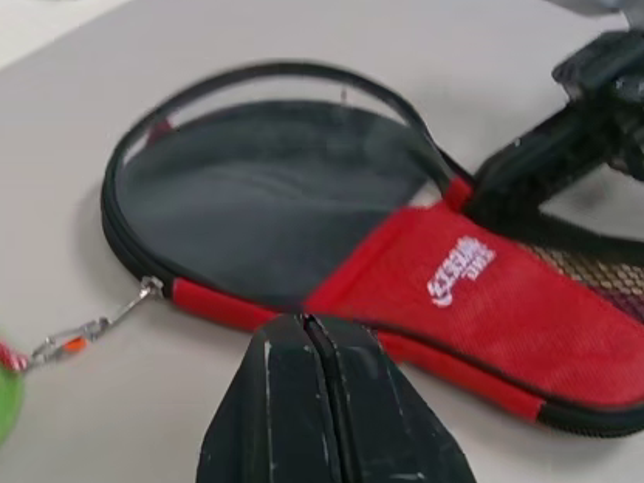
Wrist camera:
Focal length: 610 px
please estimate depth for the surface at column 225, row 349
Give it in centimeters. 24
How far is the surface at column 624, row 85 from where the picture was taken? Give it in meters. 0.25
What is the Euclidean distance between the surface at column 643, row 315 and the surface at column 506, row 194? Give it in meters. 0.07
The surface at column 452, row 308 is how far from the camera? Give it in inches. 9
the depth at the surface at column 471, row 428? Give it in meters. 0.22
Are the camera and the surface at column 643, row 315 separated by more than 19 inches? No
